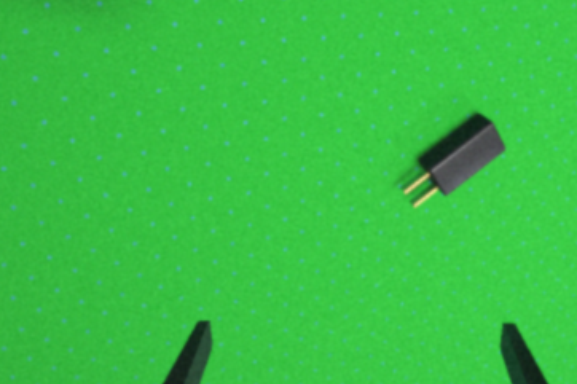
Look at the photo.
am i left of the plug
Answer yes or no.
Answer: yes
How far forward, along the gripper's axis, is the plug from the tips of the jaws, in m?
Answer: 0.226 m
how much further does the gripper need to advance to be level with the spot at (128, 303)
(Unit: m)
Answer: 0.176 m
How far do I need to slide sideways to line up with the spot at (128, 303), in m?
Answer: 0.126 m to the left
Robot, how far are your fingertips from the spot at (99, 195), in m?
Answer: 0.214 m
